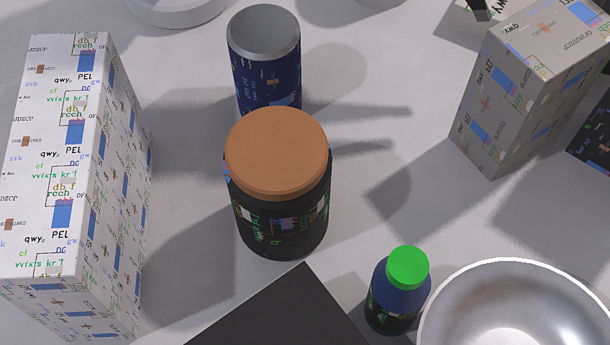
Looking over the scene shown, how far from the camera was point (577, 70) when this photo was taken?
0.489 metres

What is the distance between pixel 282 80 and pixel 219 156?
112 mm

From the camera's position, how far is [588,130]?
580mm

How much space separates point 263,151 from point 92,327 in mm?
201

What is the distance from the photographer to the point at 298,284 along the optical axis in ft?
1.564

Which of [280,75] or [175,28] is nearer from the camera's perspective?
[280,75]

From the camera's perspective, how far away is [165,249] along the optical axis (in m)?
0.574

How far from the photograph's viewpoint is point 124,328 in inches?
19.79

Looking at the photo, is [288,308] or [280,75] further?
[280,75]

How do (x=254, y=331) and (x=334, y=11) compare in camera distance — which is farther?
(x=334, y=11)

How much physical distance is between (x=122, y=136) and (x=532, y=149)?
385mm

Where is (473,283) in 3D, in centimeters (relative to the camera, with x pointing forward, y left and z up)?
(53.2, -14.5, -9.6)

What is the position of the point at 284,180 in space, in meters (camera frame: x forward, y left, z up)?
(0.454, 0.015, -0.006)

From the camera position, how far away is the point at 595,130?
0.574 meters

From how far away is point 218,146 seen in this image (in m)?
0.628

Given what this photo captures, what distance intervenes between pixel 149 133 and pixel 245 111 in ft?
0.319

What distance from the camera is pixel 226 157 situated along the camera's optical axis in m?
0.465
